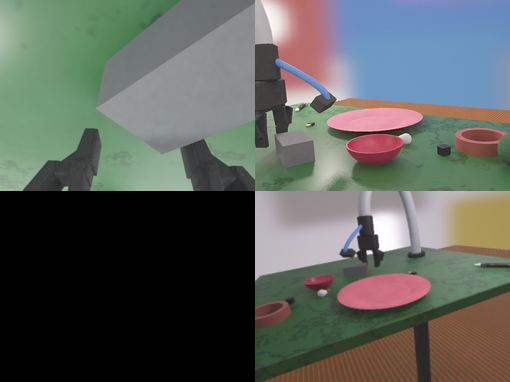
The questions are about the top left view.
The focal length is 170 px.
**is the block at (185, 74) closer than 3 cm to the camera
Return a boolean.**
False

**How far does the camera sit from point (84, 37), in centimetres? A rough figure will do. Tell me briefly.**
Point (84, 37) sits about 9 cm away.

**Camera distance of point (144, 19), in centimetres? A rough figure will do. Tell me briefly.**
Its depth is about 9 cm.

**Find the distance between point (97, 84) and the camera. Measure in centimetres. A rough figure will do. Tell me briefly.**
Looks like 12 cm.

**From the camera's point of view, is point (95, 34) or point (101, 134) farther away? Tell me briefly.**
The farther one is point (101, 134).

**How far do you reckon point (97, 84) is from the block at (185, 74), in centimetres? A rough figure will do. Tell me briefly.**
Roughly 7 cm.

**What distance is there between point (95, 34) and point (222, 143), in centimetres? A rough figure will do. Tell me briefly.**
Straight line: 16 cm.

